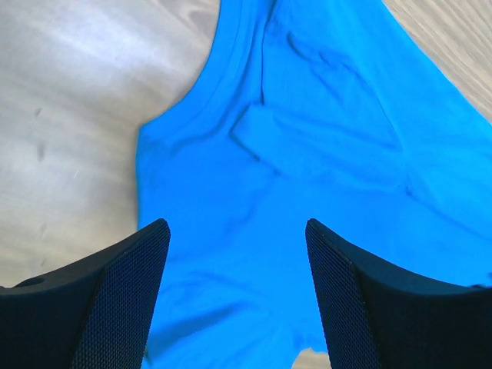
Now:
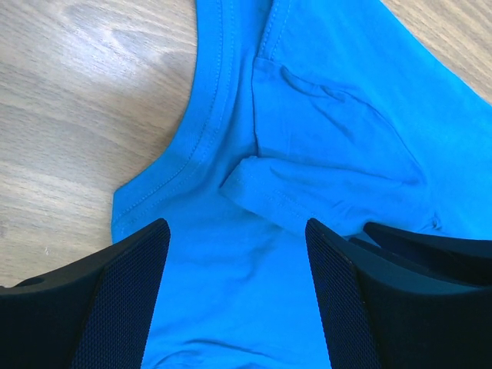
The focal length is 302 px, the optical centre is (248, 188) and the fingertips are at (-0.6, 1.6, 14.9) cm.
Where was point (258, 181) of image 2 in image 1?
[262, 128]
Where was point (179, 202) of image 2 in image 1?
[195, 141]
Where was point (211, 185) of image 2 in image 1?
[224, 128]
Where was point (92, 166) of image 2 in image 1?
[123, 103]
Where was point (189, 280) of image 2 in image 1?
[198, 213]
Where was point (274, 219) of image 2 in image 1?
[274, 163]
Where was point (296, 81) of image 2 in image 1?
[299, 46]
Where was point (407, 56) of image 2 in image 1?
[390, 37]
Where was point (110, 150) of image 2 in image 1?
[138, 92]
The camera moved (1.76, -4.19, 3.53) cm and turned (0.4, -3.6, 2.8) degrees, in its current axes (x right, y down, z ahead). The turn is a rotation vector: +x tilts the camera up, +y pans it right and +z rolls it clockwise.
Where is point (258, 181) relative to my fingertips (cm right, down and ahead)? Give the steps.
Match in image 1: (262, 128)
Lens distortion: small
With the camera's turn undone = (262, 128) rotated by (-0.4, 3.6, -2.8) degrees = (278, 129)
Disparity in y = 129 - 181 = -52 px
Pixels from centre = 129 - 188 = -59 px
Depth = (focal length * move down - pixels from centre * move ahead) / disparity = (302 * (-4.19) - (-59) * 3.53) / (-52) = (-1265.38 - (-208.27)) / (-52) = -1057.11 / (-52) = 20.3 cm
Right of the camera = (x - centre x) * depth / focal length = (258 - 248) * 20.3 / 302 = 0.7 cm
Down from the camera = (y - centre y) * depth / focal length = (181 - 188) * 20.3 / 302 = -0.5 cm
From the fingertips = (right, down, depth) - fingertips = (0.7, -0.5, 20.3) - (-0.6, 1.6, 14.9) = (1.3, -2.1, 5.4) cm
Between the fingers? no
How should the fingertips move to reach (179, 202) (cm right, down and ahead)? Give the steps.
Match in image 1: (195, 141)
Lens distortion: small
With the camera's turn undone = (195, 141) rotated by (-0.4, 3.6, -2.8) degrees = (212, 146)
Disparity in y = 146 - 202 = -56 px
Pixels from centre = 146 - 188 = -42 px
Depth = (focal length * move down - pixels from centre * move ahead) / disparity = (302 * (-4.19) - (-42) * 3.53) / (-56) = (-1265.38 - (-148.26)) / (-56) = -1117.12 / (-56) = 19.9 cm
Right of the camera = (x - centre x) * depth / focal length = (179 - 248) * 19.9 / 302 = -4.5 cm
Down from the camera = (y - centre y) * depth / focal length = (202 - 188) * 19.9 / 302 = 0.9 cm
From the fingertips = (right, down, depth) - fingertips = (-4.5, 0.9, 19.9) - (-0.6, 1.6, 14.9) = (-3.9, -0.7, 5.0) cm
Between the fingers? no
